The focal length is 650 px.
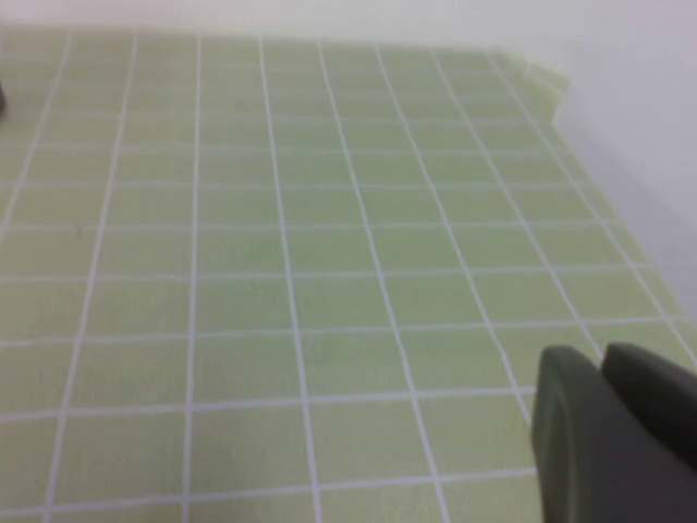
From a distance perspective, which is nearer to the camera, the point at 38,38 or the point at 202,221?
the point at 202,221

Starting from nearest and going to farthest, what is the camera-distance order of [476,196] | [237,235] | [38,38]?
1. [237,235]
2. [476,196]
3. [38,38]

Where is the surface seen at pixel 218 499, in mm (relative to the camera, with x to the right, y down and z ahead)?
(-45, 85, 244)

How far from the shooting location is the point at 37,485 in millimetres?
241

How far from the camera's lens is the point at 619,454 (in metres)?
0.079

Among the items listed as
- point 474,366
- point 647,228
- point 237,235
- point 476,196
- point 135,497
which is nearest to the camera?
point 135,497

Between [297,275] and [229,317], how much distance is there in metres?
0.045

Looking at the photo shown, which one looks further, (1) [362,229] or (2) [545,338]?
(1) [362,229]

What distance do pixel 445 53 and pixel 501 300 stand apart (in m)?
0.298

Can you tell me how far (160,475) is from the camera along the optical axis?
0.248m

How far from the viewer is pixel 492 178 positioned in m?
0.426

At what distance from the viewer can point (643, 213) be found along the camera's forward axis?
0.559 meters

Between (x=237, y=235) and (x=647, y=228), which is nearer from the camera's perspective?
(x=237, y=235)

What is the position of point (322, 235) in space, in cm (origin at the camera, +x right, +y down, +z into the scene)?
(-0.9, -1.8, 36.5)

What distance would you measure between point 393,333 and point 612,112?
36.8 cm

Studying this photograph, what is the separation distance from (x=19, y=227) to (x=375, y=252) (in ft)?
0.614

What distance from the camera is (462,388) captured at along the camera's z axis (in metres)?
0.295

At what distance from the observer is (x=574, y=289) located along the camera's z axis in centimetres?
35.2

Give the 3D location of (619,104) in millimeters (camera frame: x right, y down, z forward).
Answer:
(237, -140, 561)

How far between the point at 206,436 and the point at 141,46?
14.16 inches

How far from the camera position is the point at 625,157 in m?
0.566

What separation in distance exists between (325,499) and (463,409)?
7.5 centimetres

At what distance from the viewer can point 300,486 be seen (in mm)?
251
